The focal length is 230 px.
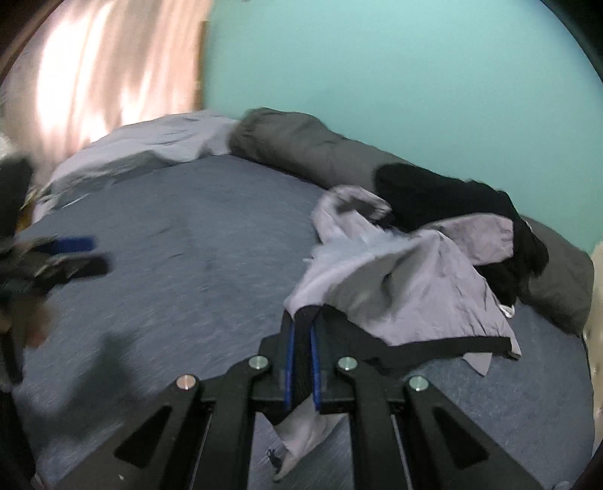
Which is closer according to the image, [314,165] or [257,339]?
[257,339]

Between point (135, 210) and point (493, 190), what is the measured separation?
111.3 centimetres

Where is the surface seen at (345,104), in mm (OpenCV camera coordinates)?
(211, -730, 930)

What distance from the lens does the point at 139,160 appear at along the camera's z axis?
0.69m

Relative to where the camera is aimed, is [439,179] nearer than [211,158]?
Yes

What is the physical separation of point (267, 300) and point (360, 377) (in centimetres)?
35.9

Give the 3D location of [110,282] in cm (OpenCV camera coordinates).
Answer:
(-40.1, 5.4, 36.2)

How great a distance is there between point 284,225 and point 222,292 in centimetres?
28.4

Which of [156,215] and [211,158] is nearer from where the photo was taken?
[156,215]

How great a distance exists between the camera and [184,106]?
1.30 m

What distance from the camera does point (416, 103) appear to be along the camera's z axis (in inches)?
29.68

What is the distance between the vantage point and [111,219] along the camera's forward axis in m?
0.51

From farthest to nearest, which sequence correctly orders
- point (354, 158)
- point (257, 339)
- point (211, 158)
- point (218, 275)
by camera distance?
point (211, 158), point (354, 158), point (218, 275), point (257, 339)

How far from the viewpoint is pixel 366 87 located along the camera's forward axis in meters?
0.83

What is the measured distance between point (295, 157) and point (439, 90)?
713mm

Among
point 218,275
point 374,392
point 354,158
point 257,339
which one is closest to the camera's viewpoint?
point 374,392

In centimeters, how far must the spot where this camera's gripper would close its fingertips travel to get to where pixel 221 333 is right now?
27.0

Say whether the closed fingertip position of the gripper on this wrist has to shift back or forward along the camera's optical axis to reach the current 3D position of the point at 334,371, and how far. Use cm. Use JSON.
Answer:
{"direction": "back", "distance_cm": 5.3}

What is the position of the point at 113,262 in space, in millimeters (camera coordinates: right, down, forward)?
(-428, 14, 399)

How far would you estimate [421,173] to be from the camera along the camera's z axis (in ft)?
2.10

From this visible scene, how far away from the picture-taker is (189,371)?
0.941 feet

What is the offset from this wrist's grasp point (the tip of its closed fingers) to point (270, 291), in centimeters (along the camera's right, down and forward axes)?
(-6.0, 3.1, 30.5)

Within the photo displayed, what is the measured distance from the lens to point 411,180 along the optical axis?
2.102ft

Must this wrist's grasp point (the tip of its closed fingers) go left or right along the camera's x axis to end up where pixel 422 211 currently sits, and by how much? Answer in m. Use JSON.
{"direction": "right", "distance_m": 0.369}

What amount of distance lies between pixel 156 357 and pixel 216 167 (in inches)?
32.16

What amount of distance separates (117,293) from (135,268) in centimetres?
7.6

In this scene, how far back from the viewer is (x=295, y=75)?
0.97 meters
